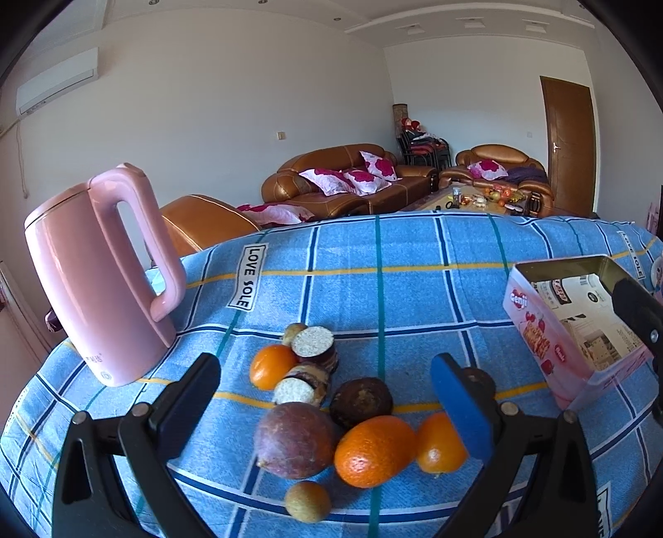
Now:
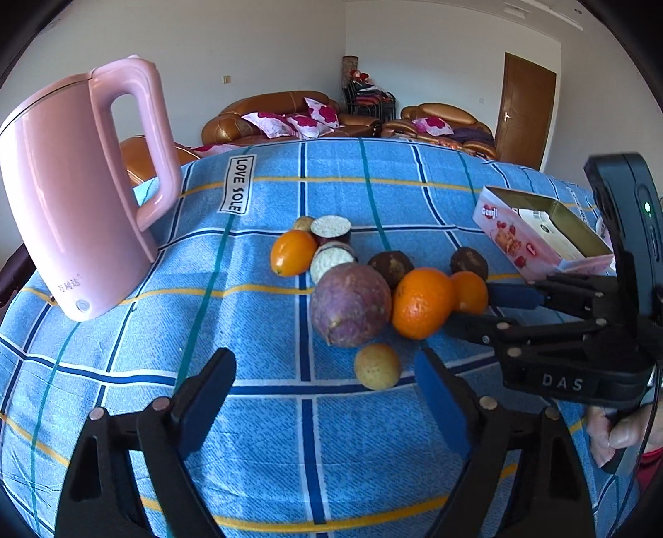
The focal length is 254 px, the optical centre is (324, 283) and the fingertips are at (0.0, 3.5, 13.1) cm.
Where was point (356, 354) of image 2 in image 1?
[291, 486]
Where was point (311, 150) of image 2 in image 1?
[323, 236]
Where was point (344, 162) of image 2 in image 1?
[355, 250]
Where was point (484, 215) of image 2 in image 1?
[513, 302]
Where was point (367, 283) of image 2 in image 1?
[294, 435]
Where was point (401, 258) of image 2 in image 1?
[374, 388]
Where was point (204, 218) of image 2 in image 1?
[214, 312]
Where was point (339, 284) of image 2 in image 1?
[268, 431]
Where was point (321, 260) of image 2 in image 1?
[284, 388]
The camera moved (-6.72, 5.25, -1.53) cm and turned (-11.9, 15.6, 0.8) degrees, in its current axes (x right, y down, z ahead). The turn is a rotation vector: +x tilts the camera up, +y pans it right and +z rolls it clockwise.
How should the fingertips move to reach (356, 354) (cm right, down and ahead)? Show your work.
Same point in image 1: (291, 486)
Lens distortion: large, but it mostly cancels out here
With the camera's turn undone = (291, 486) rotated by (11.9, -15.6, -0.8) degrees = (228, 422)
Parallax in x = 228 - 356 = -128 px
Pixels from centre = 228 - 324 = -96 px
Depth = (focal length * move right - pixels from centre * move ahead) / parallax = (254 * (-6.72) - (-96) * (-1.53)) / (-128) = (-1706.88 - 146.88) / (-128) = -1853.76 / (-128) = 14.5 cm
Right of the camera ~ 1.9 cm
Down from the camera ~ 4.2 cm
Offset = (right, down, depth) - fingertips = (1.9, 4.2, 14.5) - (0.0, 3.5, 13.1) = (1.9, 0.7, 1.4) cm
Would the fingertips close on that exact spot? maybe
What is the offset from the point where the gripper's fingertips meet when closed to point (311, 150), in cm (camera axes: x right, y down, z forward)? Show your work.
Same point in image 1: (323, 236)
Lens distortion: large, but it mostly cancels out here
With the camera's turn undone = (323, 236) rotated by (11.9, -15.6, -0.8) degrees = (248, 175)
Parallax in x = 248 - 311 = -63 px
Pixels from centre = 248 - 324 = -76 px
Depth = (focal length * move right - pixels from centre * move ahead) / parallax = (254 * (-6.72) - (-76) * (-1.53)) / (-63) = (-1706.88 - 116.28) / (-63) = -1823.16 / (-63) = 28.9 cm
Right of the camera ~ -1.6 cm
Down from the camera ~ -16.7 cm
Offset = (right, down, depth) - fingertips = (-1.6, -16.7, 28.9) - (0.0, 3.5, 13.1) = (-1.6, -20.2, 15.8) cm
Would the fingertips close on that exact spot? no
